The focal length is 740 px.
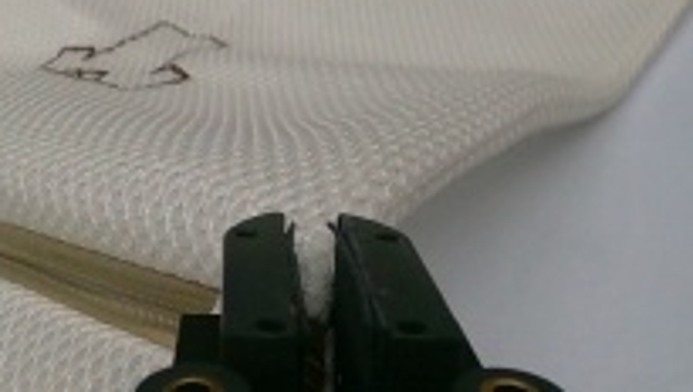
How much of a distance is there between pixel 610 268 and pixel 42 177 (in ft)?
0.530

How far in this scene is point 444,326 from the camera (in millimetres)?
82

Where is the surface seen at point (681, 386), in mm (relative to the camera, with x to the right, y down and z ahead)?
(85, 50, 199)

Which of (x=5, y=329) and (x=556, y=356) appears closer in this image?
(x=5, y=329)

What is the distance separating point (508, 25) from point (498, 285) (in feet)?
0.435

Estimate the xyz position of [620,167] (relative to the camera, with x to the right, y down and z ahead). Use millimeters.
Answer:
(89, -9, 257)

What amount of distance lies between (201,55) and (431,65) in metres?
0.089

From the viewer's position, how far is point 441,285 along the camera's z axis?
0.218 m

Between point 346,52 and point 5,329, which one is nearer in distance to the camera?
point 5,329

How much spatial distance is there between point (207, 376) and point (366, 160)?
0.282ft

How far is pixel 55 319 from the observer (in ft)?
0.491

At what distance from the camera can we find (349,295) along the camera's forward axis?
94 mm

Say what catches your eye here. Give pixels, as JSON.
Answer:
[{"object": "pouch", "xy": [207, 130]}]

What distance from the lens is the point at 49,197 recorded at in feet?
0.525

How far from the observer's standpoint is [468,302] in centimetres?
21.4

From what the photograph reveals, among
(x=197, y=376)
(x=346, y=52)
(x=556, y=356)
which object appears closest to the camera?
(x=197, y=376)

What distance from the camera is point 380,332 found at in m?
0.080

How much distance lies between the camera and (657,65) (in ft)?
0.973
